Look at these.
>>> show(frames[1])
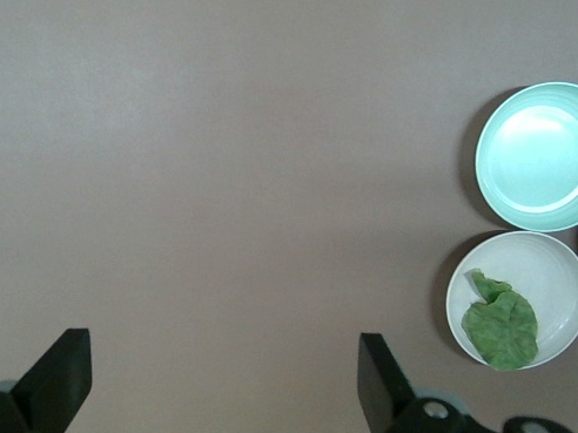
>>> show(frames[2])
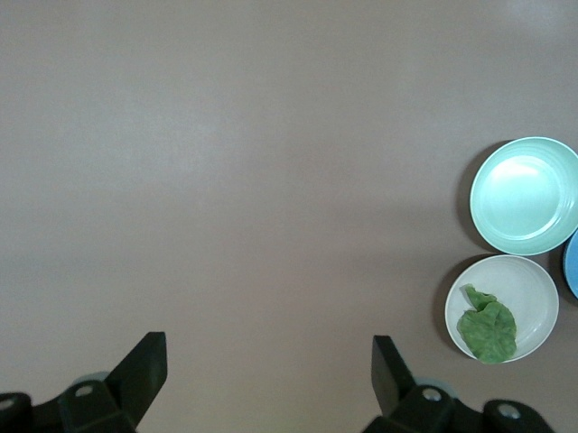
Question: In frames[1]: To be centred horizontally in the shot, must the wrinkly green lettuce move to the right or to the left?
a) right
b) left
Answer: b

